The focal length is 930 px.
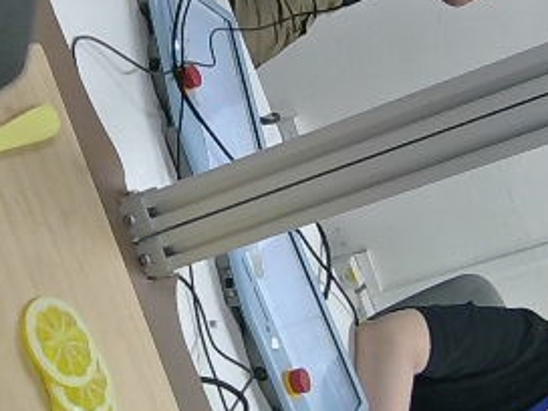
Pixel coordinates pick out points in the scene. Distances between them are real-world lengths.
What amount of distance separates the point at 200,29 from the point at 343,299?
475 millimetres

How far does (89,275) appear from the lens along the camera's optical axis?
621 millimetres

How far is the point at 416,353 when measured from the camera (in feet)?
4.568

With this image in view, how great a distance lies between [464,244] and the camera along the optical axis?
8.619 ft

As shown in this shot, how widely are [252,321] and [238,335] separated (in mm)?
24

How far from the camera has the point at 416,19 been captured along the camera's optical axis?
2.506 m

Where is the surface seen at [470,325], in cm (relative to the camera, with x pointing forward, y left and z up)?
(146.6, -30.2, -18.5)

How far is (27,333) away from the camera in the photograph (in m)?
0.537

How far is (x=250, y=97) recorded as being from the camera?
1252mm

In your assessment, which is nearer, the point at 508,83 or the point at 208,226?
the point at 508,83

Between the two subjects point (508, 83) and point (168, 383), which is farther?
point (168, 383)

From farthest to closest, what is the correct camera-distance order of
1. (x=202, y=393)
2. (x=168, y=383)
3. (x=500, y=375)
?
1. (x=500, y=375)
2. (x=202, y=393)
3. (x=168, y=383)

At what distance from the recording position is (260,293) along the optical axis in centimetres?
108.0

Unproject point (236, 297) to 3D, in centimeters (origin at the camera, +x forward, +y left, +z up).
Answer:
(105.4, 4.2, -10.3)

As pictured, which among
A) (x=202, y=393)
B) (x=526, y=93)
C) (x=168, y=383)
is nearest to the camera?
(x=526, y=93)

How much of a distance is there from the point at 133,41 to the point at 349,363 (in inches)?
20.38

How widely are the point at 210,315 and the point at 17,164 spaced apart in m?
0.465

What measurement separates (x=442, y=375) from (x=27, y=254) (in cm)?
100.4

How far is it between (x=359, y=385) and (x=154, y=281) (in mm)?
614

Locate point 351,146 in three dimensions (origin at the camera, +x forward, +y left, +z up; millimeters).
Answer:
(640, -53, 41)

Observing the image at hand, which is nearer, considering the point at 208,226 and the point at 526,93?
the point at 526,93

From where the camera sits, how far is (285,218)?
26.34 inches

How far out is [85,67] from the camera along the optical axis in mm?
945
